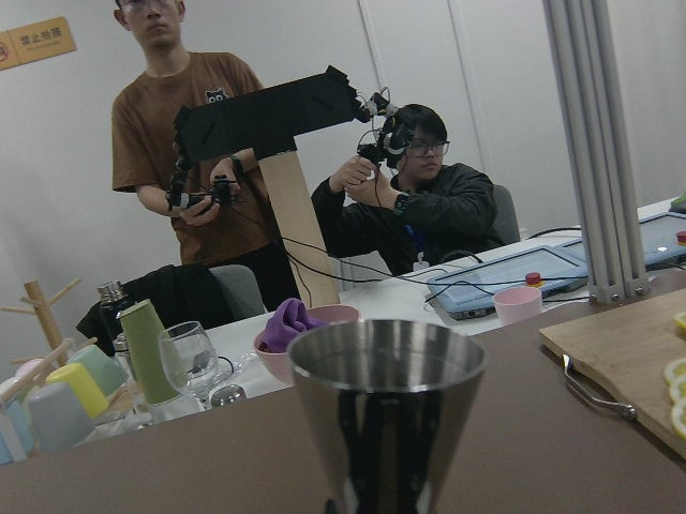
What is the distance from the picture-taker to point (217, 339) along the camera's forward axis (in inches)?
48.59

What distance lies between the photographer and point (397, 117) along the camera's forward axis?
4.024 feet

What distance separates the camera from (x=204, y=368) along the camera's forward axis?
709 millimetres

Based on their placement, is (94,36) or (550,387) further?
(94,36)

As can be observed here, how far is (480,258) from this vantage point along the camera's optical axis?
4.292 ft

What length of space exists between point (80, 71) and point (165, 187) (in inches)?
43.27

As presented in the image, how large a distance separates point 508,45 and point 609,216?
211.9 centimetres

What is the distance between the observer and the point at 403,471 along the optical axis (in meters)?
0.209

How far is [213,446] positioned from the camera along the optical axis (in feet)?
1.844

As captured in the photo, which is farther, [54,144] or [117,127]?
[54,144]

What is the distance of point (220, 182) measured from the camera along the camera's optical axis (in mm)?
1403

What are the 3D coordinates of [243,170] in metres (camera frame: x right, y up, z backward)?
(-0.304, 0.272, -1.520)

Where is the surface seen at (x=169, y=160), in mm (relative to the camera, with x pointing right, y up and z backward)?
(-550, 317, -1581)

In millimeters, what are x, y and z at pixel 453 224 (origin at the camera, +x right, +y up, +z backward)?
(309, 100, -1397)

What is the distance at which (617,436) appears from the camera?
410 mm

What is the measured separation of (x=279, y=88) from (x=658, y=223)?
904 mm

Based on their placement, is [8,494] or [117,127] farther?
[117,127]

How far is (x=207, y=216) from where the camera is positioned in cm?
144.0

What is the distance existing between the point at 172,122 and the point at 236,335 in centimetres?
74.6

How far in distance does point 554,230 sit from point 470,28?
1.484 meters

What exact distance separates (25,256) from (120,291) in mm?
1673

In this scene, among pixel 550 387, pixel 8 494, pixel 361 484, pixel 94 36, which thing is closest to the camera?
pixel 361 484

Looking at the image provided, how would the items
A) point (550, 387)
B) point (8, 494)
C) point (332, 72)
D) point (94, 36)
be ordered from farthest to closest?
point (94, 36)
point (332, 72)
point (8, 494)
point (550, 387)
